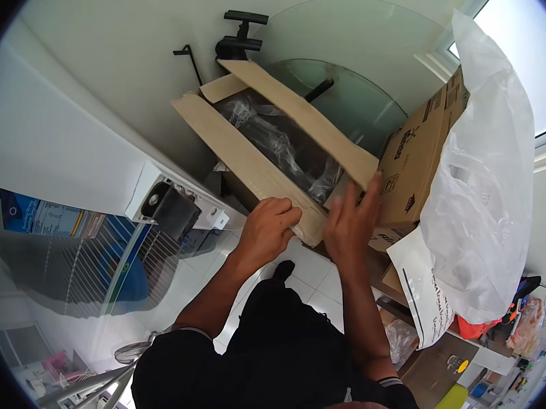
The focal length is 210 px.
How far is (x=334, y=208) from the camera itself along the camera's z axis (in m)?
0.38

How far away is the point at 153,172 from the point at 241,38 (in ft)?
2.24

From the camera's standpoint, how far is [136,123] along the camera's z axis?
0.65 m

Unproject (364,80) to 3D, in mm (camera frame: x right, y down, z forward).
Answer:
(294, -403, 550)

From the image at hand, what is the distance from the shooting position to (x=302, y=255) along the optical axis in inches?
54.50

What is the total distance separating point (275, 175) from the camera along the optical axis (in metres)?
0.45

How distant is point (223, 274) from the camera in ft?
1.21

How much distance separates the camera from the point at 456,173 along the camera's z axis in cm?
14.9

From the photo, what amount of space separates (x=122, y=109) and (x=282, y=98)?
60.3 cm

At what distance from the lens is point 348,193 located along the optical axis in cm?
38.3

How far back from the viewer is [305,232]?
0.42 metres

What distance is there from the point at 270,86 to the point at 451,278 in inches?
19.77

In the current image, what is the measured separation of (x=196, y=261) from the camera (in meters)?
1.25

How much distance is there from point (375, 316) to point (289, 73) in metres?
0.83

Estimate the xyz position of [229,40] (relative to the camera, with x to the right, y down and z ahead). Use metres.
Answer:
(-0.159, -0.565, 0.550)

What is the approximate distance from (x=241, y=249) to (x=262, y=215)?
72 mm

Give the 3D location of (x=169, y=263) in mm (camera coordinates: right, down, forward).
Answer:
(-290, 166, 522)

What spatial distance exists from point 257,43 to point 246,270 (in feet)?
2.29
